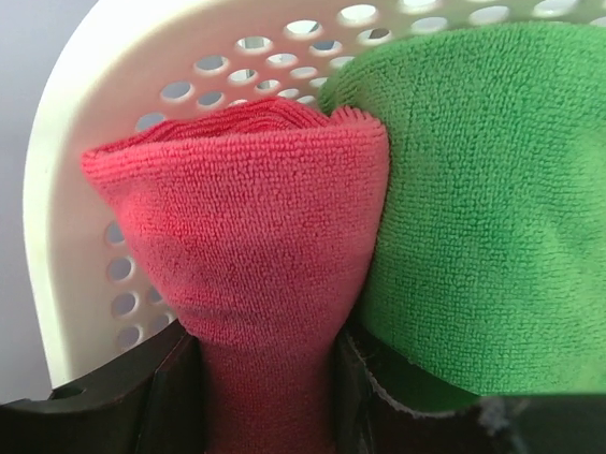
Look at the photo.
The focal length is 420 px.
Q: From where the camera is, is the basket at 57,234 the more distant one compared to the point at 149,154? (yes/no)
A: yes
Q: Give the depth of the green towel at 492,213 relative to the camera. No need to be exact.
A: around 88 mm
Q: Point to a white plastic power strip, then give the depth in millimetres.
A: I can't find the white plastic power strip in this picture.
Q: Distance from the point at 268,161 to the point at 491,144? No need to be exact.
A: around 46 mm
